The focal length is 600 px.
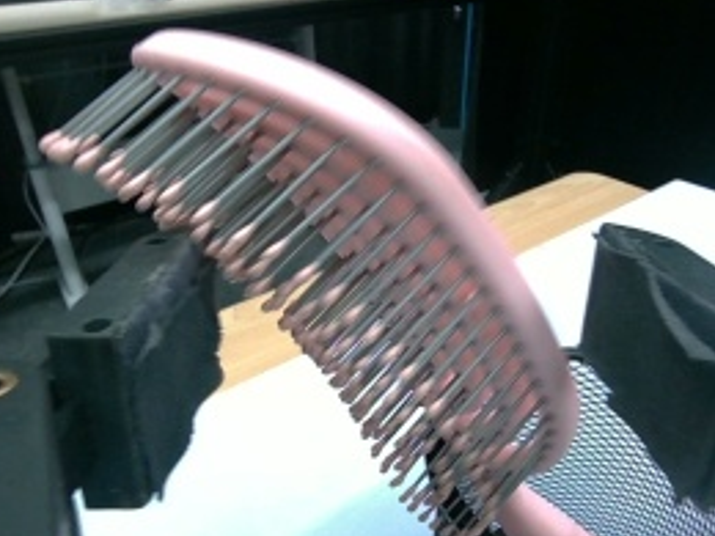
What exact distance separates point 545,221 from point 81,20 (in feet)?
2.667

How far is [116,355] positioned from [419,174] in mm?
49

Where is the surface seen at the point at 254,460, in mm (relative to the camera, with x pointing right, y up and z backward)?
(-50, -93, -286)

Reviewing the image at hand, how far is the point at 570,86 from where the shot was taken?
133.8cm

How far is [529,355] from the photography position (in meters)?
0.097

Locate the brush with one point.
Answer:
(358, 166)

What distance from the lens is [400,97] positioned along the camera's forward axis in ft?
7.971

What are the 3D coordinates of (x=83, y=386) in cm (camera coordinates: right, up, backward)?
(-3.4, -1.5, -7.4)

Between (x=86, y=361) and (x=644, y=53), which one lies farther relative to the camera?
(x=644, y=53)

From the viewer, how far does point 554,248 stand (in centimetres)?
45.4

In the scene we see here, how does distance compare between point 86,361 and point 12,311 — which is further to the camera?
point 12,311

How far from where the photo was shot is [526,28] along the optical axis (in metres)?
1.308

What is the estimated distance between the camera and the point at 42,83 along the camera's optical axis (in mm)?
1435

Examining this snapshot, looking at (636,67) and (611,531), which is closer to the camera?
(611,531)

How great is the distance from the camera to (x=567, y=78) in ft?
4.358

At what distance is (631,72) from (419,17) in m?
1.294

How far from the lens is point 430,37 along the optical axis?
93.05 inches

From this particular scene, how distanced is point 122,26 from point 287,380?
782 millimetres

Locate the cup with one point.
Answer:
[661, 507]
